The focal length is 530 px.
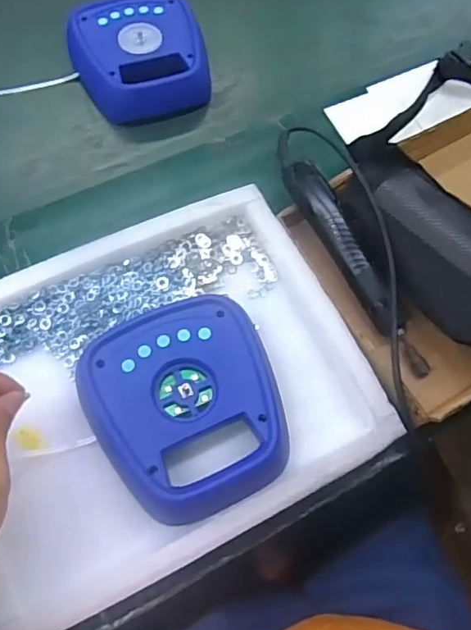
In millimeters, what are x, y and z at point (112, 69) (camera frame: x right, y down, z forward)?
(-144, -287, 618)

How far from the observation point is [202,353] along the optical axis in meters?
0.46

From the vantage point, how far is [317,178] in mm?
542

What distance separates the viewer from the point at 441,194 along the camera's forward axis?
0.56 metres

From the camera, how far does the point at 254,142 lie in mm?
629

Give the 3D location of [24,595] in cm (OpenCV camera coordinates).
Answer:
(-15.9, 21.1, 40.0)

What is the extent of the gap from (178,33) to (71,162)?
0.21 m

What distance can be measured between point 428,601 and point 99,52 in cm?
73.1

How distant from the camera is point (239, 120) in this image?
647 mm

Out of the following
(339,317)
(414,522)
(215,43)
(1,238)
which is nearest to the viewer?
(339,317)

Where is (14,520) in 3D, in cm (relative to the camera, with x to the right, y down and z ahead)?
(-17.7, 16.4, 42.5)

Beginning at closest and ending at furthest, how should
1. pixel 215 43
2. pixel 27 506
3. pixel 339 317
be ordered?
pixel 27 506 < pixel 339 317 < pixel 215 43

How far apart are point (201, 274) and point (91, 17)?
37.1 cm

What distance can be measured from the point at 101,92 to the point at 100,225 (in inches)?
6.44

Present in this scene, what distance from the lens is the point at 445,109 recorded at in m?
0.65

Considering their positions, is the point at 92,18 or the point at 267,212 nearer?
the point at 267,212

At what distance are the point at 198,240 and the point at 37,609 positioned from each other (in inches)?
13.57

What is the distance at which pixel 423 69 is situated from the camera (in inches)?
26.56

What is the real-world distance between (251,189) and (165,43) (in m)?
0.24

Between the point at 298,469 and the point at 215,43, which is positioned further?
the point at 215,43

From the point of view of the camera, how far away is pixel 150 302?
51.1cm

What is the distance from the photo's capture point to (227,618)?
55.5 centimetres

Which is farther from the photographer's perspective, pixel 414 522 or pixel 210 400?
pixel 414 522
